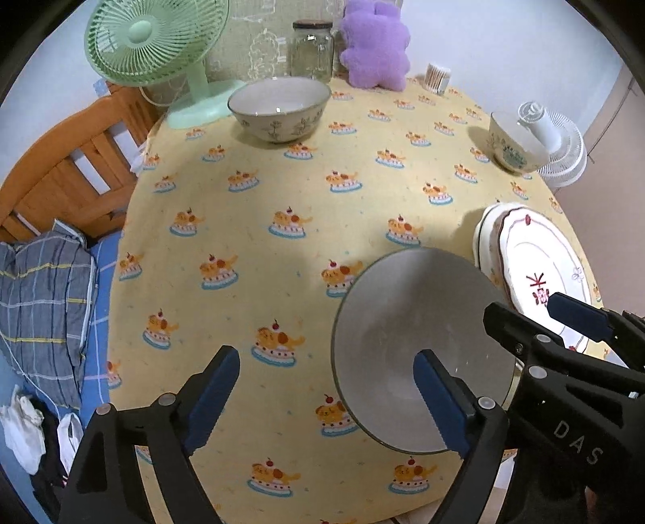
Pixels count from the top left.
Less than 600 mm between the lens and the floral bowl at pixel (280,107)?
yes

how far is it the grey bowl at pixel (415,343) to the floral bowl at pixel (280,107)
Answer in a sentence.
distance from the grey bowl at pixel (415,343) to the floral bowl at pixel (280,107) is roughly 328 mm

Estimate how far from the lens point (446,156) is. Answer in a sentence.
In camera coordinates, point (446,156) has a depth of 312 mm.

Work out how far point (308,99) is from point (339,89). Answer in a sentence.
The distance from point (308,99) to point (339,89) is 163 mm.

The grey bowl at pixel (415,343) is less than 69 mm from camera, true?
no

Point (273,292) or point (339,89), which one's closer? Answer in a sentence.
Comparing how far point (339,89) and point (273,292) are from the camera, the nearer is point (273,292).

